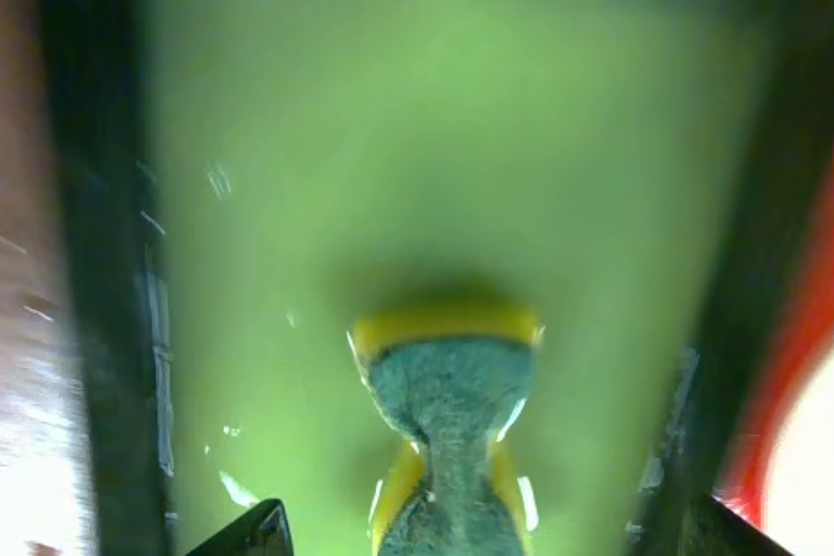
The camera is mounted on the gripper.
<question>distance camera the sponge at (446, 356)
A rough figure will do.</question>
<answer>156mm</answer>
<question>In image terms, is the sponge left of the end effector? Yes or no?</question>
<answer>yes</answer>
